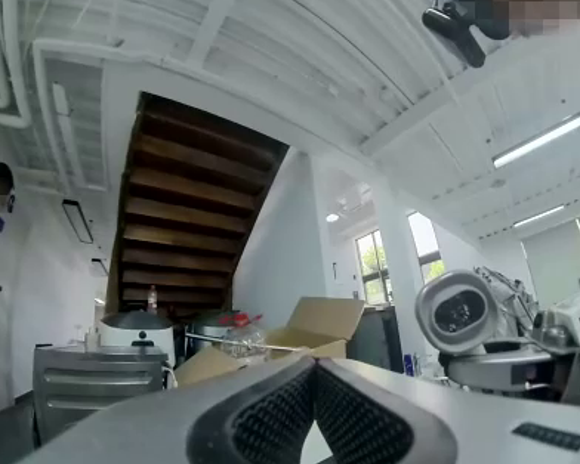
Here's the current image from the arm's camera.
What is the distance between the camera and the surface at (x=123, y=207)?
(a) 0.22 m
(b) 0.87 m
(c) 1.74 m
(d) 0.44 m
-> (c) 1.74 m
How far back from the lens is the surface at (x=218, y=256)?
(a) 2.52 m
(b) 1.70 m
(c) 3.75 m
(d) 1.14 m
-> (a) 2.52 m
For the surface at (x=256, y=305) and the surface at (x=308, y=220), whose distance to the camera is larger?
(a) the surface at (x=256, y=305)
(b) the surface at (x=308, y=220)
-> (a) the surface at (x=256, y=305)
What depth does the camera see the surface at (x=438, y=121) at?
(a) 1.82 m
(b) 0.85 m
-> (a) 1.82 m
Next, the distance between the surface at (x=218, y=256) and the surface at (x=308, y=220).
(a) 1.29 m
(b) 0.79 m
-> (a) 1.29 m
